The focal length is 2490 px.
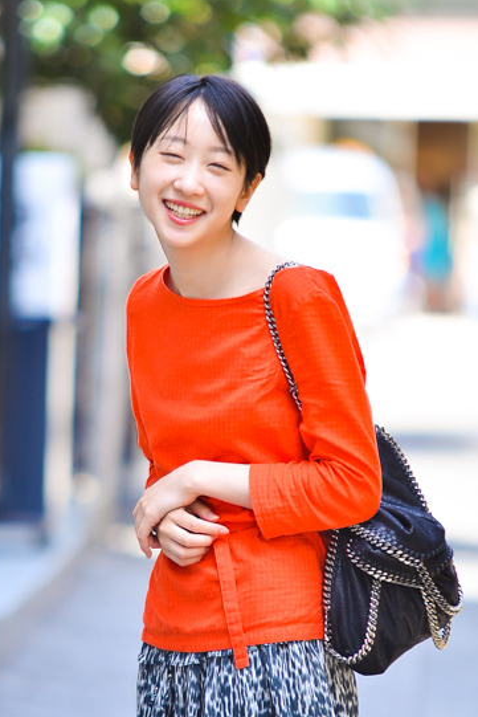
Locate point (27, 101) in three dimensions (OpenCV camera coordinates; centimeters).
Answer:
(-114, -138, 1336)

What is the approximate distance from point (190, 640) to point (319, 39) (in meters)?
10.5

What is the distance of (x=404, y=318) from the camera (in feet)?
154

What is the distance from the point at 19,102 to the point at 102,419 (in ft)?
11.7

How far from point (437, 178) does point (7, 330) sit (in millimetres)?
45443

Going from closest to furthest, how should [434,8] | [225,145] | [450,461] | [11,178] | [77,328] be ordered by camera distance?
[225,145] < [11,178] < [77,328] < [450,461] < [434,8]

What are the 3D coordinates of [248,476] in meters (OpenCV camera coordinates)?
(0.01, 0.17, 3.60)

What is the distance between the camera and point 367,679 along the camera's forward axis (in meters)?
9.65

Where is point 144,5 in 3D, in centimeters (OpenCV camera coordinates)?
(-49, -182, 1287)

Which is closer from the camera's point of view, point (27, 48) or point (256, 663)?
point (256, 663)

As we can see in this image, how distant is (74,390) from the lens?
14050 mm

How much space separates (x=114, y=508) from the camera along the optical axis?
14946 millimetres

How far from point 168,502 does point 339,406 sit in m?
0.32

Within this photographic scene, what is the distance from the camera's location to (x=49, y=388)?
12078mm

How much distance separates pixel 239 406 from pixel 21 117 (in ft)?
27.0

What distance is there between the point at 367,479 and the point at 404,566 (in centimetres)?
17

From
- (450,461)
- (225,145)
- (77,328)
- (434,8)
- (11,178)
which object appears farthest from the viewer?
(434,8)

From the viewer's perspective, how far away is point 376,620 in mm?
3646

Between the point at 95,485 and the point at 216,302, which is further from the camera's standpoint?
the point at 95,485

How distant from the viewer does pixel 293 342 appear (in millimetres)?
3564

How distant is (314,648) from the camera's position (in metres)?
3.70

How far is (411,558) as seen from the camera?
363 cm
